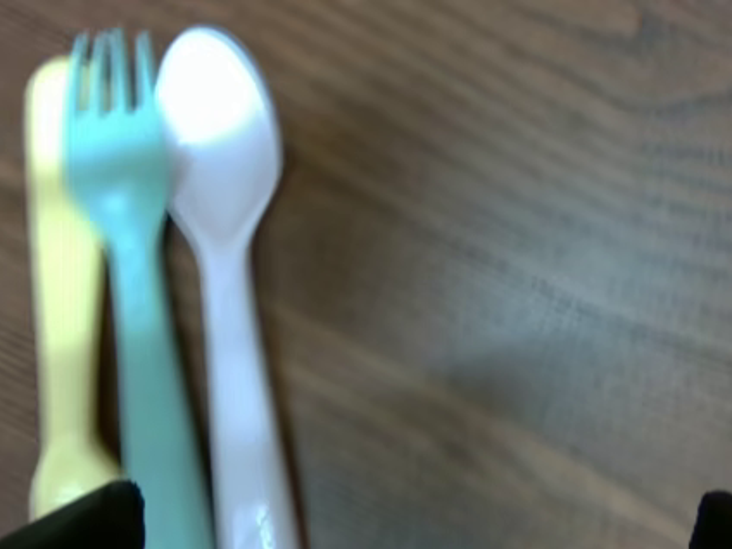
If a vertical crop line were drawn between the pale utensil near column 78, row 466 and the spoon near column 211, row 92, which side, right or left, should you keep to retain the pale utensil near column 78, row 466?
Left.
Were the spoon near column 211, row 92 moved across to the gripper's other side, would it appear left of the gripper in the image?
No.
Judging by the camera image, is 'the gripper is not to the left of the teal fork near column 116, row 156' true or false?
True.
